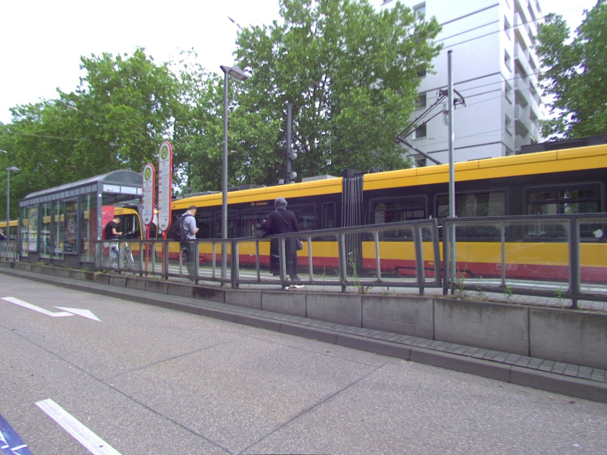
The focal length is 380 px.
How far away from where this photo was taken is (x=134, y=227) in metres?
21.8

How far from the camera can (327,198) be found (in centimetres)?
1292

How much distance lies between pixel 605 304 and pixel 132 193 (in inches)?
476

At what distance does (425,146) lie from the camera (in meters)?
34.6

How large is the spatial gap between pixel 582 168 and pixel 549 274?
240 cm

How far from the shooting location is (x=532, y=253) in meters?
9.15

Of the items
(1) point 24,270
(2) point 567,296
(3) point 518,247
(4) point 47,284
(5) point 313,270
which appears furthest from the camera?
(1) point 24,270

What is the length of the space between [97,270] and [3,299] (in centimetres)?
234

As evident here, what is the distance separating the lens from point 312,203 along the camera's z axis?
13.3 metres

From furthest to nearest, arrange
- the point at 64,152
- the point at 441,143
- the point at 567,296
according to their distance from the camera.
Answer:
the point at 64,152
the point at 441,143
the point at 567,296

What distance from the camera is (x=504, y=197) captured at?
1172cm

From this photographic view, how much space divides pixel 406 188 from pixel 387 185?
0.65 metres

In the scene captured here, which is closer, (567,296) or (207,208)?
(567,296)

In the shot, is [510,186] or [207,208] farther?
[207,208]

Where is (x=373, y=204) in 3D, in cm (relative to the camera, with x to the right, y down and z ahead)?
(218, -70, 1180)

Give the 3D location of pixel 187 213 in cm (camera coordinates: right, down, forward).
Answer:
(-259, -30, 833)

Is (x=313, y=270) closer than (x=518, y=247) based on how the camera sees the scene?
Yes

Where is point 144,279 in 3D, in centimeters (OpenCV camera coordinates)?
(-399, 126, 934)

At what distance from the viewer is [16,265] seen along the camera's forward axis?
52.4 feet

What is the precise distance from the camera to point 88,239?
38.8 feet

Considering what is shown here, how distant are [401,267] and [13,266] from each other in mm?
16333

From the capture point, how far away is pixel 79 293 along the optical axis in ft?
32.9

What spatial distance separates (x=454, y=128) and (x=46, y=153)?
46.9 metres
